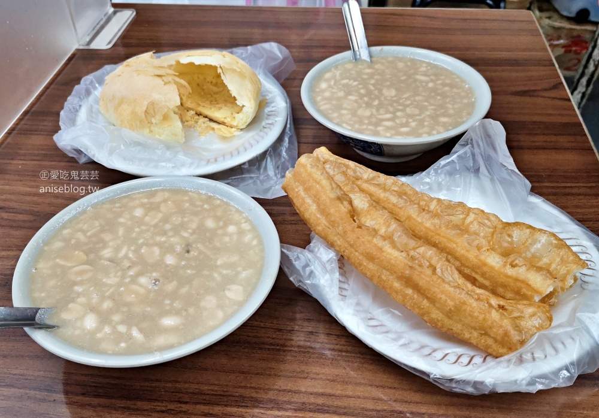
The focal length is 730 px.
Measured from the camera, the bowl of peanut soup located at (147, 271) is 45 cm away.
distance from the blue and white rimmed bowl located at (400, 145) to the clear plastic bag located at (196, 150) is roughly 16 cm
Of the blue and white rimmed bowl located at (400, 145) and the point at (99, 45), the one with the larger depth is the point at (99, 45).
